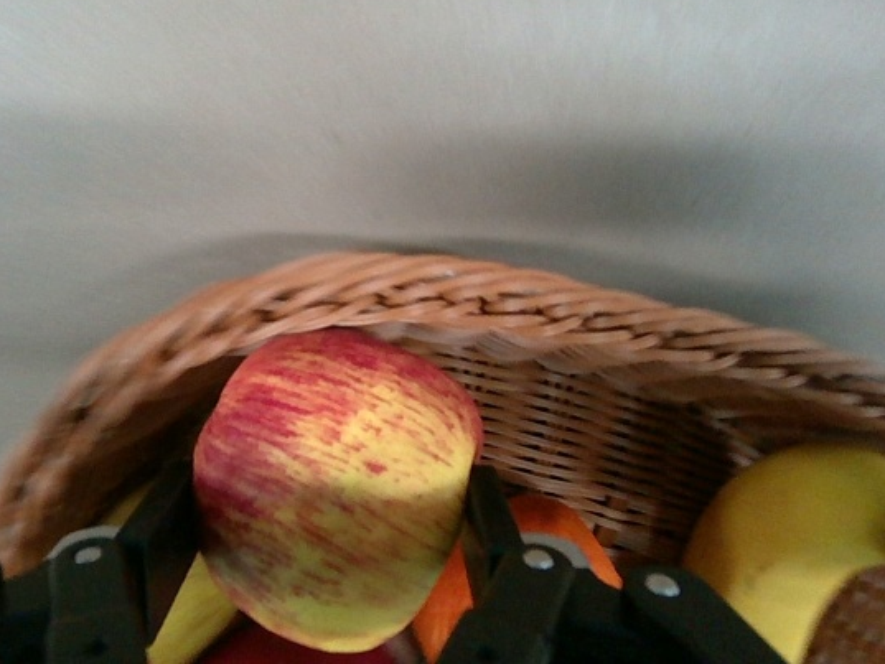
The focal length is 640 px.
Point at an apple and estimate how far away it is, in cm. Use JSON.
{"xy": [338, 448], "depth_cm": 13.6}
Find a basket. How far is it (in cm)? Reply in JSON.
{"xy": [623, 401], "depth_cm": 23.5}
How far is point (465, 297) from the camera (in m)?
0.17
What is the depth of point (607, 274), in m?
0.23
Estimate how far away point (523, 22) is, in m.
0.21
